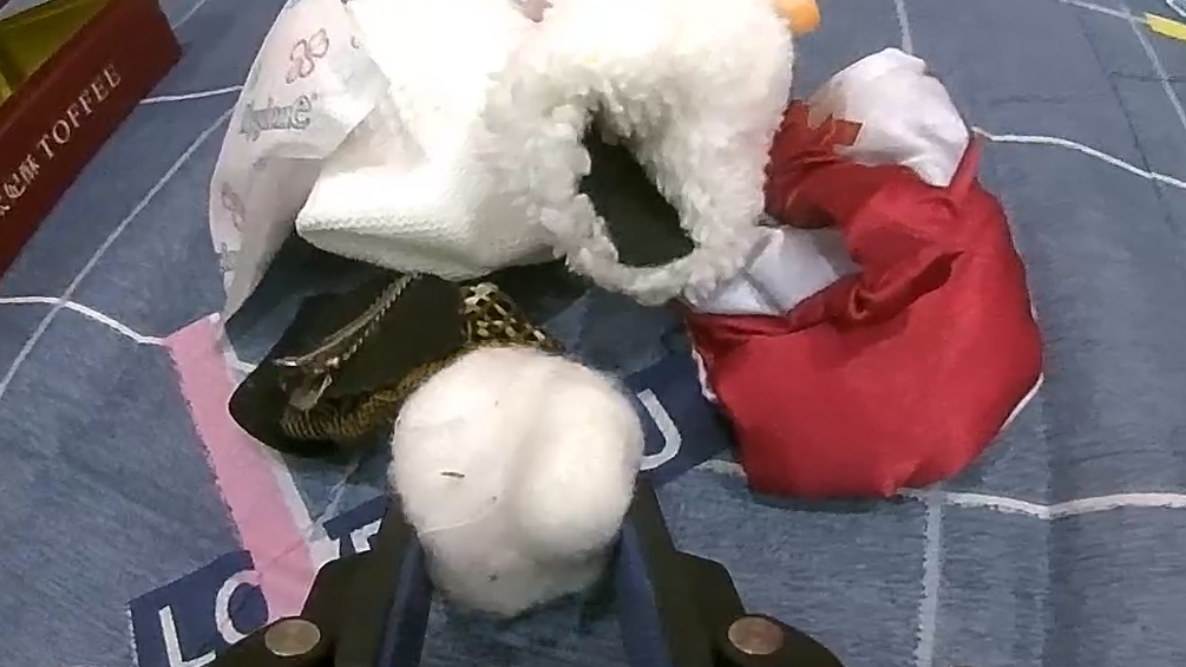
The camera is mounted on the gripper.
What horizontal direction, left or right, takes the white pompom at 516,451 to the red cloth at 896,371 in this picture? right
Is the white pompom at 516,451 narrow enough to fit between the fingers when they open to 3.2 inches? yes
